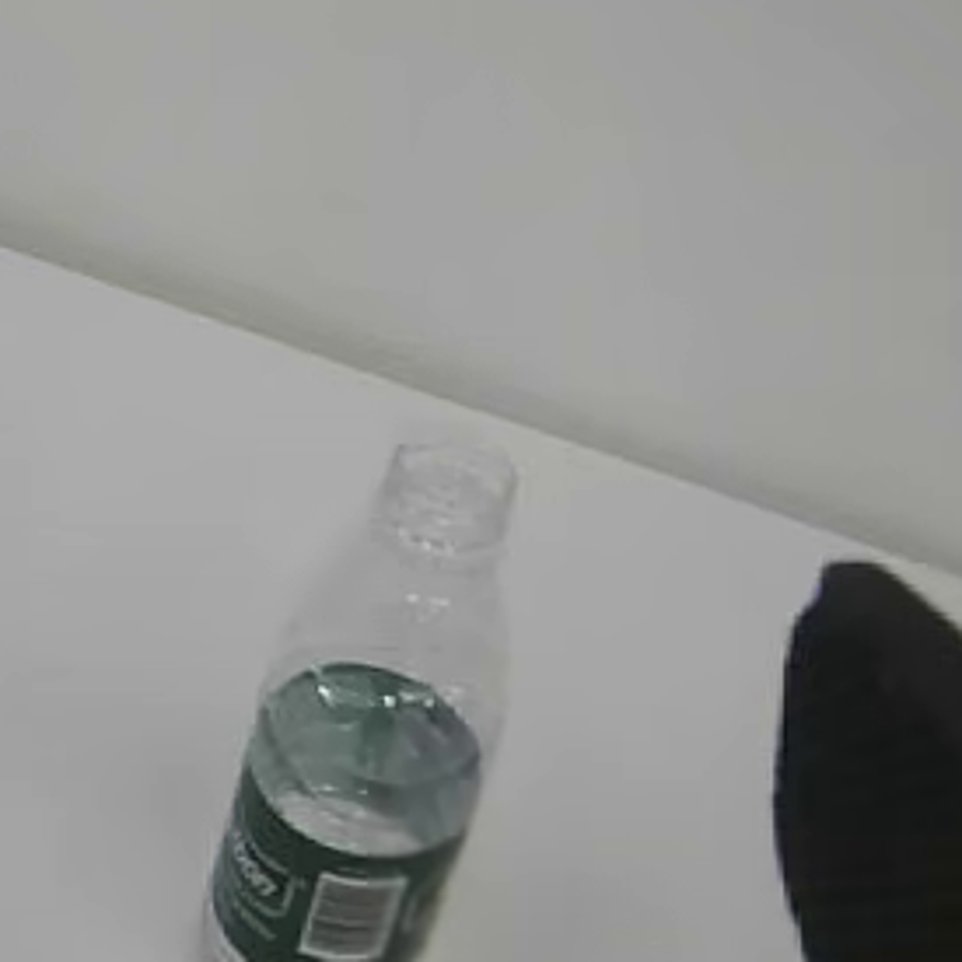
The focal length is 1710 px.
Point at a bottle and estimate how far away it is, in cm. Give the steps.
Location: (386, 683)
Endpoints: (259, 702), (481, 776)
Size in the image = √((481 − 259)² + (776 − 702)²) = 234 px
Real size ≈ 5.5 cm
Depth = focal length × real size / size in the image = 1710 × 5.5 / 234 = 40.2 cm
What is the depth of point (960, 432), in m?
0.657
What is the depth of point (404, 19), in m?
0.645
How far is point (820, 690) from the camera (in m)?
0.110
